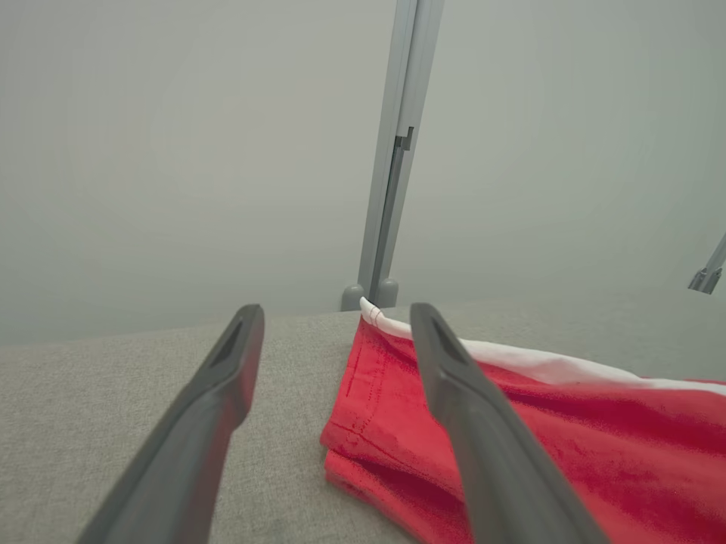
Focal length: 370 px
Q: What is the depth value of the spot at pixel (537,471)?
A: about 6 centimeters
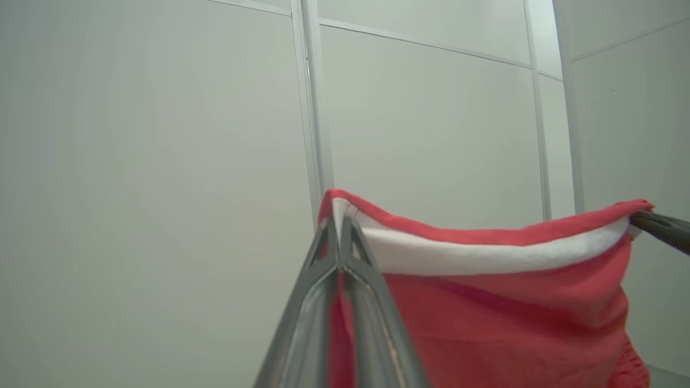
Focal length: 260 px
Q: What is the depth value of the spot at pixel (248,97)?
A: about 61 centimeters
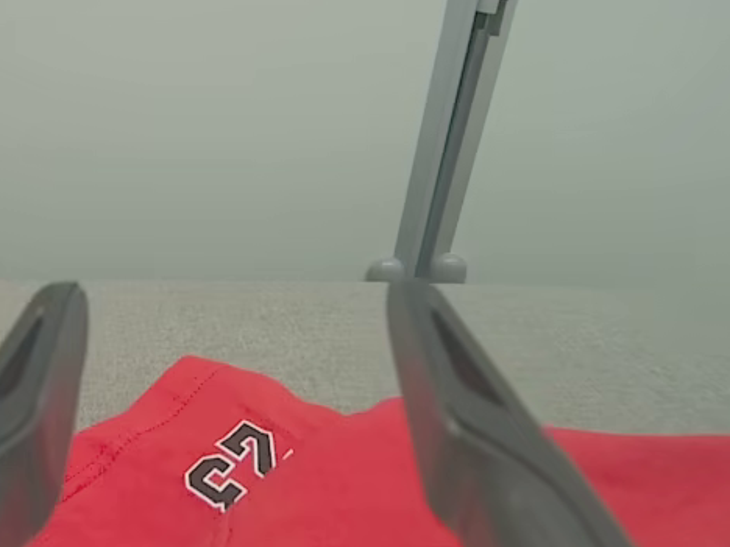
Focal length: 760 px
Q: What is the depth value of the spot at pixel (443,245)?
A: about 82 centimeters
